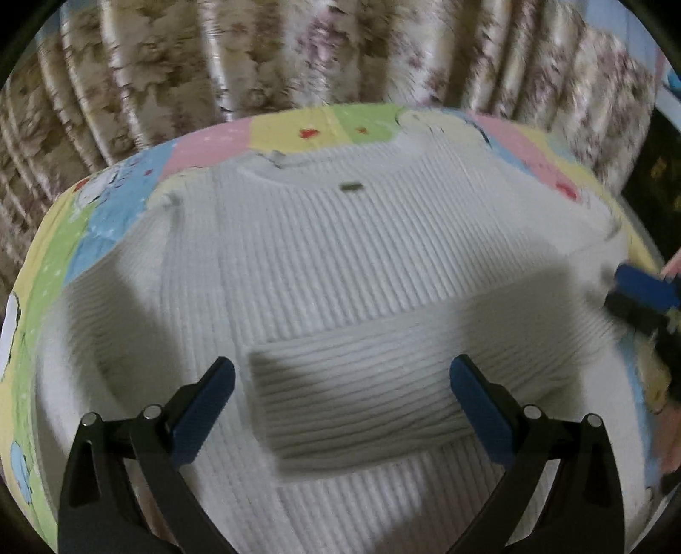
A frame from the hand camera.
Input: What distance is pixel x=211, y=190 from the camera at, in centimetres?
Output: 20.2cm
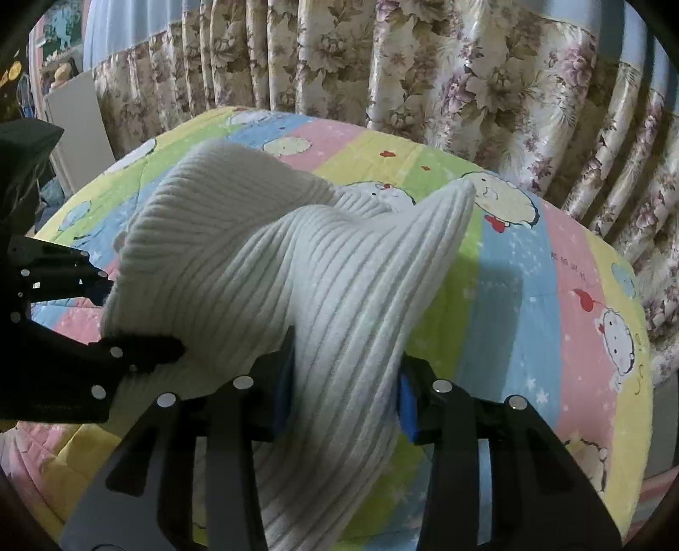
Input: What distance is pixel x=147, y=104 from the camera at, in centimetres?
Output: 98.8cm
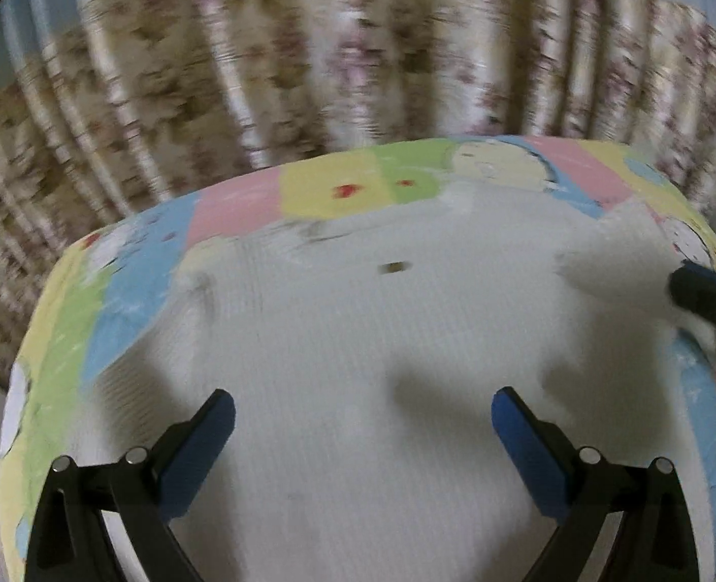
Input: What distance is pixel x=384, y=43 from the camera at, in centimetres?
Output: 37.7cm
